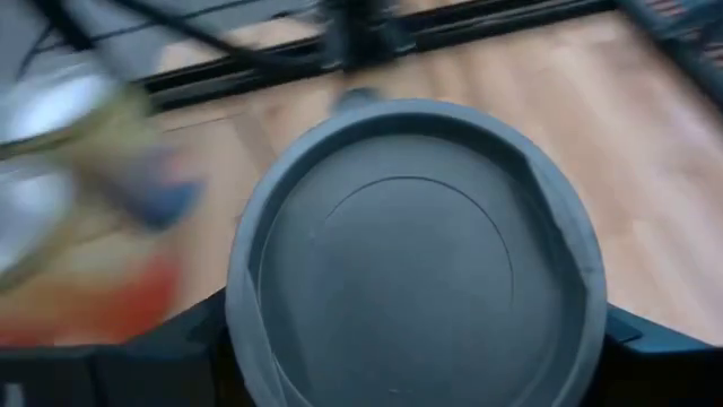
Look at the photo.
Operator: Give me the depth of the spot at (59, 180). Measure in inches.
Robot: About 6.3 in.
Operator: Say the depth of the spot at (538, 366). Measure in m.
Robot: About 0.067 m.
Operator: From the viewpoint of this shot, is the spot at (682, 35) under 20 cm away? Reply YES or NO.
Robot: NO.
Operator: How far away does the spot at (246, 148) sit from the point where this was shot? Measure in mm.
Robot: About 499 mm.
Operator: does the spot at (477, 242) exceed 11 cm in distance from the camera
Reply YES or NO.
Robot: NO.
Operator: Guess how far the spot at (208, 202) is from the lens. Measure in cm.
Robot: About 45.9 cm.
